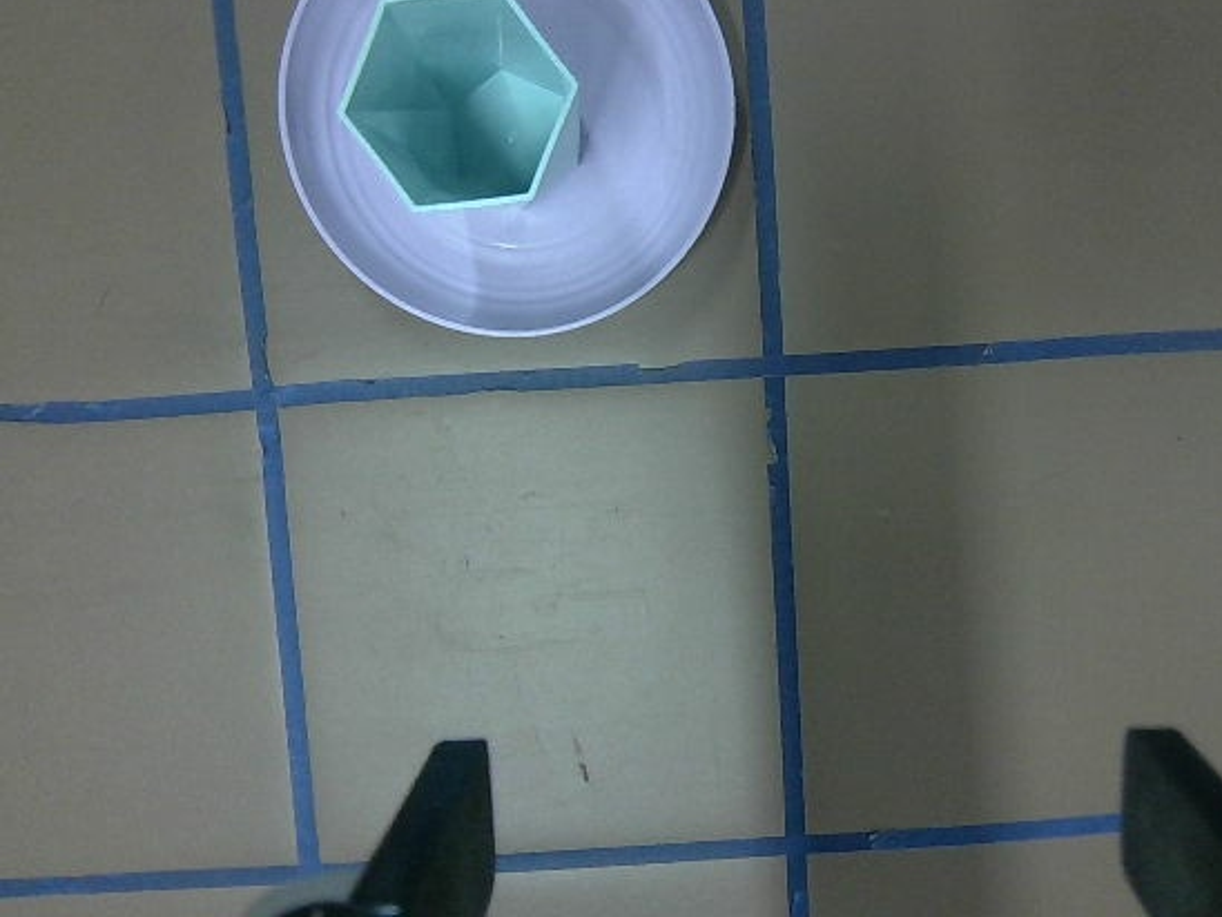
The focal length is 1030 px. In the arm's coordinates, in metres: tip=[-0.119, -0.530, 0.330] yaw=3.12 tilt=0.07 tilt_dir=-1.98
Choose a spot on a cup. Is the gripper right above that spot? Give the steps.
Cup: at (460, 94)
Where the gripper would land: (734, 469)
Error right in the picture ≈ -0.122 m
Error up in the picture ≈ 0.174 m
Picture right, in the arm's axes = (cos(yaw), sin(yaw)) = (cos(3.12), sin(3.12)) = (-1.000, 0.022)
Picture up, in the arm's axes = (-sin(yaw), cos(yaw)) = (-0.022, -1.000)
Move = error right * picture right + error up * picture up = -0.122 * (-1.000, 0.022) + 0.174 * (-0.022, -1.000) = (0.118, -0.177) m
New position = tip + move = (-0.119, -0.530) + (0.118, -0.177) = (-0.001, -0.707) m
Length of the move = sqrt(0.118^2 + (-0.177)^2) = 0.213 m
Lined up (within 0.02 m)? 0.213 >= 0.02, so no
